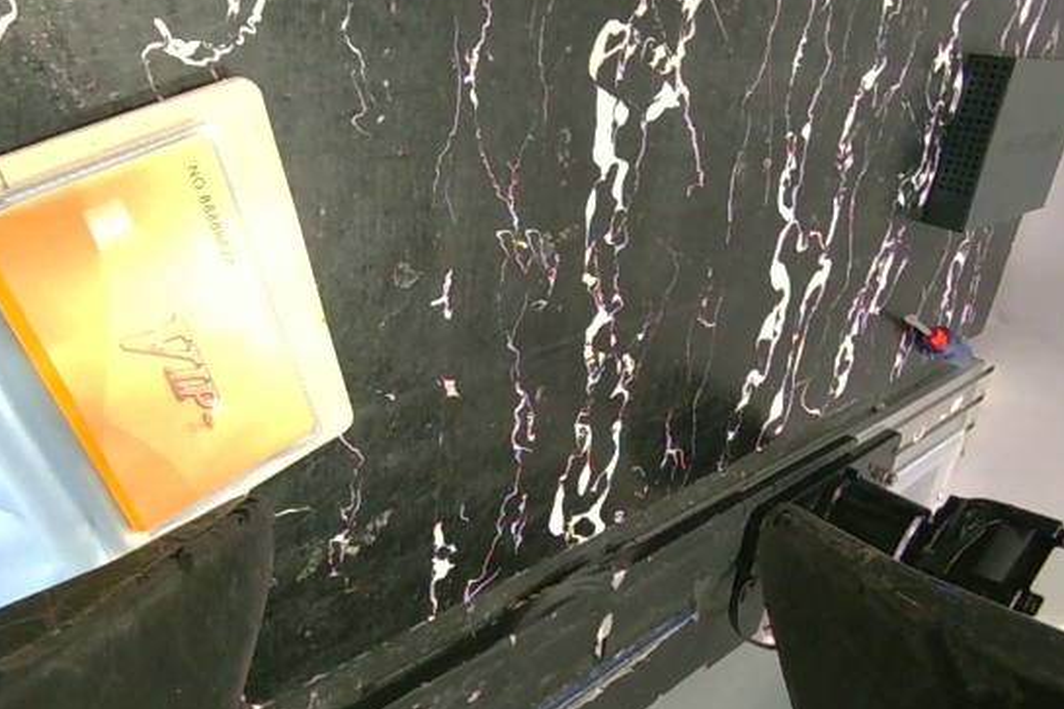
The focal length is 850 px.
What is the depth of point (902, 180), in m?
0.48
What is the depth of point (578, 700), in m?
0.44
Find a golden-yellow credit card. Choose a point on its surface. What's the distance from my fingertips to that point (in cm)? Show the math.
Where the fingertips would meet: pixel (512, 514), depth ≈ 14.9 cm
Golden-yellow credit card: pixel (112, 260), depth ≈ 18.3 cm
Ahead = object depth - fingertip depth = 18.3 - 14.9 = 3.4 cm
Right of the fingertips ≈ -8.8 cm
Down from the fingertips ≈ -5.1 cm
Distance = √(ahead² + right² + down²) = √(3.4² + (-8.8)² + (-5.1)²) = 10.7 cm
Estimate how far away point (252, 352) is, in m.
0.21
